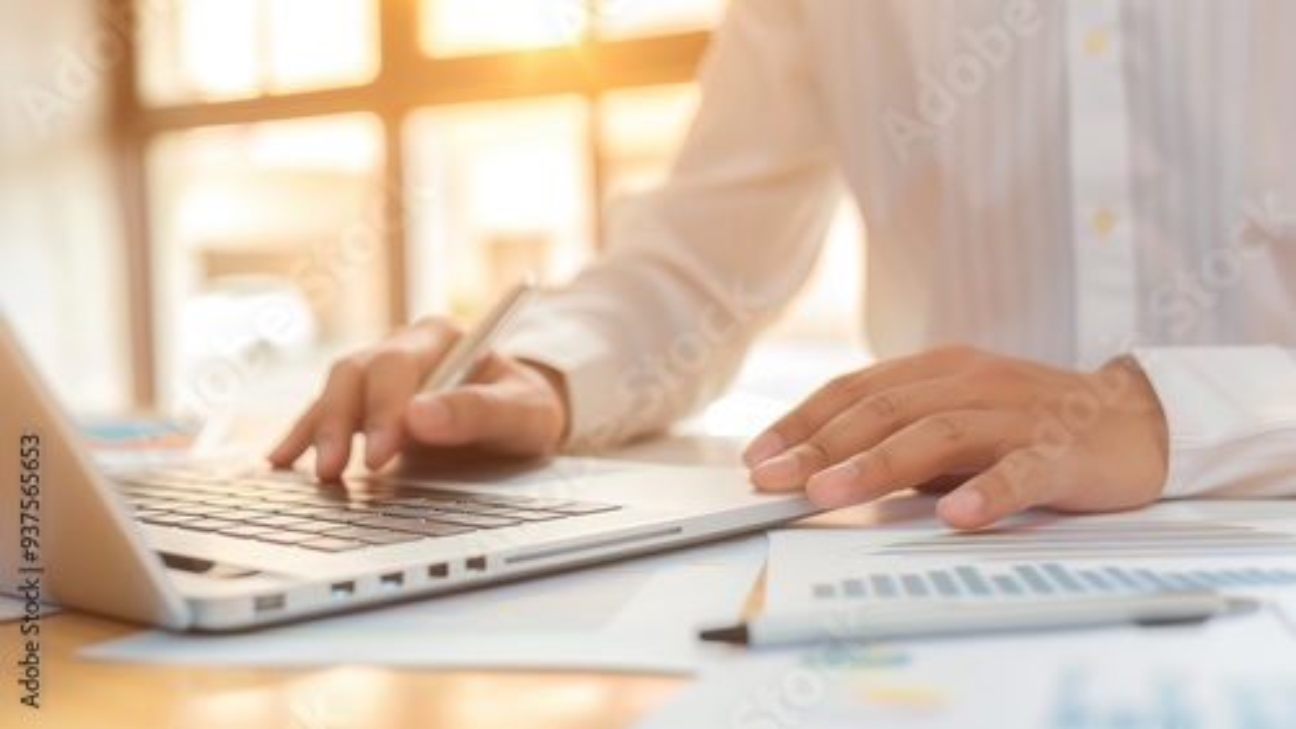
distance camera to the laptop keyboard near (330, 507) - 0.747 metres.
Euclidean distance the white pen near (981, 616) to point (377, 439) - 0.339 metres.
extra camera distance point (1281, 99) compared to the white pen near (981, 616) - 0.398 metres.
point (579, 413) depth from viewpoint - 0.986 metres.
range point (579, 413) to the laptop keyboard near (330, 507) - 0.253 metres.
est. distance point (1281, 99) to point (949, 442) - 0.323 metres.
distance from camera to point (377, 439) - 0.861 metres.
